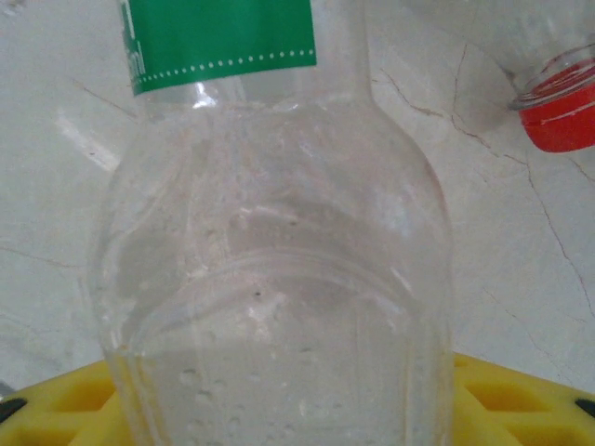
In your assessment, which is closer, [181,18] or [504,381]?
[504,381]

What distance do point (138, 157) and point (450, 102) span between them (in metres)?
0.12

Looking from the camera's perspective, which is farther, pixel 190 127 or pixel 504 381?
pixel 190 127

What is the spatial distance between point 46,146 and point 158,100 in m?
0.05

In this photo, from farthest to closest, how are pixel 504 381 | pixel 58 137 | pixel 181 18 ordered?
1. pixel 58 137
2. pixel 181 18
3. pixel 504 381

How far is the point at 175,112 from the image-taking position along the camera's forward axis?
0.14 meters

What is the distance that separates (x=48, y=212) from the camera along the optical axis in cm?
15.9

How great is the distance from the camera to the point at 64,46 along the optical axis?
0.452 feet

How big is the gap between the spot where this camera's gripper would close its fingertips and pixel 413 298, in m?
0.08

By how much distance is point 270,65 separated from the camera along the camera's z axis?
0.14 metres

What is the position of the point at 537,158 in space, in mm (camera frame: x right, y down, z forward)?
(95, -26, 141)

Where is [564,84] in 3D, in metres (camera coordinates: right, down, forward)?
(0.075, -0.039, 0.099)

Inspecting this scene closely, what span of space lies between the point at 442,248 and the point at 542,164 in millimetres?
50

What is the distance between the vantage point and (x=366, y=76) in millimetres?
136

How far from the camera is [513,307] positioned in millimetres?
161

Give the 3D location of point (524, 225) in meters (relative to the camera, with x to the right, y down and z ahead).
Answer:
(0.096, 0.000, 0.149)

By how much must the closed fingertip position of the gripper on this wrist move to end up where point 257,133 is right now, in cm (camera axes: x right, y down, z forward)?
(-1.5, -7.1, 5.2)

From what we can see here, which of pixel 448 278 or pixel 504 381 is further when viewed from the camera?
pixel 448 278

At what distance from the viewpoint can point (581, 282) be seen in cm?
15.6

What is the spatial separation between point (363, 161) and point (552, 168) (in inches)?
2.93

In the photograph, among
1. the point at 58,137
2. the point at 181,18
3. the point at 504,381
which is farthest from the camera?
the point at 58,137

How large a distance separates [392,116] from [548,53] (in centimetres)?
5.8

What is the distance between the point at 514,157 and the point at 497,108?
21 millimetres

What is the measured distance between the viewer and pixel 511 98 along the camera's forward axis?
0.444 ft

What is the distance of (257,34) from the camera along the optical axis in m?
0.13

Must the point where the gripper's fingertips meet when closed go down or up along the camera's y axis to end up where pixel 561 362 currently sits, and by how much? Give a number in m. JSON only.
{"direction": "down", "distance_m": 0.029}

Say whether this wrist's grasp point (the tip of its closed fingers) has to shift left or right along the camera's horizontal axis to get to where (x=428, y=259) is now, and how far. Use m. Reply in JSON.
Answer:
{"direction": "right", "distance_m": 0.056}
